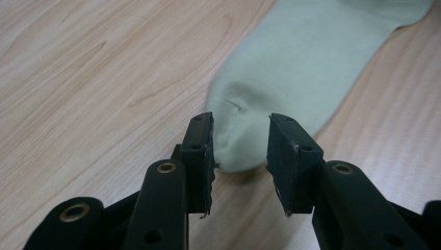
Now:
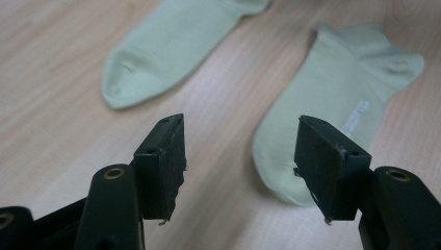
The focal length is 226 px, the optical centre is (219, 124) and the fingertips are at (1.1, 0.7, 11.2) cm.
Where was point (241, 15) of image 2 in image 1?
[397, 27]
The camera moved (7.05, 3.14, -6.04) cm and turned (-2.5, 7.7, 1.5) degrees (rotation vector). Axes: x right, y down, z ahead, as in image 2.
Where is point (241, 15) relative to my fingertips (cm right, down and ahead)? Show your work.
In image 1: (397, 27)
Lens distortion: small
Without the rotation = (397, 27) rotated by (2.5, -7.7, -1.5) degrees = (353, 20)
Parallax in x = 353 - 241 = 112 px
Pixels from centre = 353 - 219 = 134 px
Depth = (focal length × move right - pixels from centre × move ahead) / parallax = (226 × 7.05 - 134 × (-6.04)) / 112 = (1593.3 - (-809.36)) / 112 = 2402.66 / 112 = 21.5 cm
Right of the camera = (x - centre x) × depth / focal length = (241 - 219) × 21.5 / 226 = 2.1 cm
Down from the camera = (y - centre y) × depth / focal length = (15 - 124) × 21.5 / 226 = -10.4 cm
From the fingertips = (right, down, depth) - fingertips = (2.1, -10.4, 21.5) - (1.1, 0.7, 11.2) = (1.0, -11.1, 10.3) cm
Between the fingers? no
